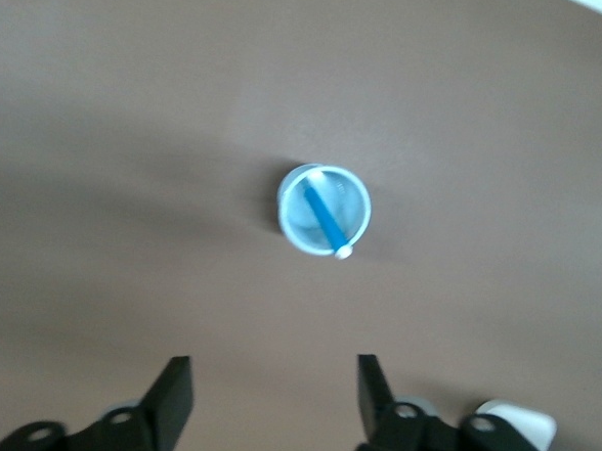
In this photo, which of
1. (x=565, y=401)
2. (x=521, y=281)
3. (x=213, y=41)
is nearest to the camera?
(x=213, y=41)

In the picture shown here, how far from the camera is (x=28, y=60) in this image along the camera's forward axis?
426 millimetres

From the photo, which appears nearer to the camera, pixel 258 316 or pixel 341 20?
pixel 341 20

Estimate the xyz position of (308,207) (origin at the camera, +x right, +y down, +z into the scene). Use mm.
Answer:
(9, -22, 471)

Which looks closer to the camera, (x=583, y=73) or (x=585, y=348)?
(x=583, y=73)

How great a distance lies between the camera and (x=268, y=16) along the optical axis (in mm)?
439

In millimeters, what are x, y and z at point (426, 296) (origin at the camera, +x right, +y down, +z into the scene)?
(165, 93, 520)

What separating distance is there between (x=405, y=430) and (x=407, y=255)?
1.373 feet

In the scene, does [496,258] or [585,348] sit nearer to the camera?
[496,258]

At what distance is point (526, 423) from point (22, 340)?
0.686 metres

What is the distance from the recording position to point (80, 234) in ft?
1.527

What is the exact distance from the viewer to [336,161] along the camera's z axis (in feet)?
1.562

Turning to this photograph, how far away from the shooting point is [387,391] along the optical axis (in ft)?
0.413

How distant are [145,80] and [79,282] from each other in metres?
0.253

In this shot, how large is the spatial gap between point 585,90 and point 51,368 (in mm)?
751

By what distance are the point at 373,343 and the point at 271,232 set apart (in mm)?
202

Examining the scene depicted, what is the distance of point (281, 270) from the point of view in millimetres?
496

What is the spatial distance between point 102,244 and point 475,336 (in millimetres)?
497

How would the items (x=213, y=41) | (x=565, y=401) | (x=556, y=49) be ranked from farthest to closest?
(x=565, y=401) > (x=556, y=49) > (x=213, y=41)

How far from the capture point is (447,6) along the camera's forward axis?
0.453 meters

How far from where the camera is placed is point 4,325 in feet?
1.570

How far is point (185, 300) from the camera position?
19.37 inches

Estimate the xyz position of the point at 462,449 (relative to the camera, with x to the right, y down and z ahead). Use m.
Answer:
(0.041, 0.058, 0.101)
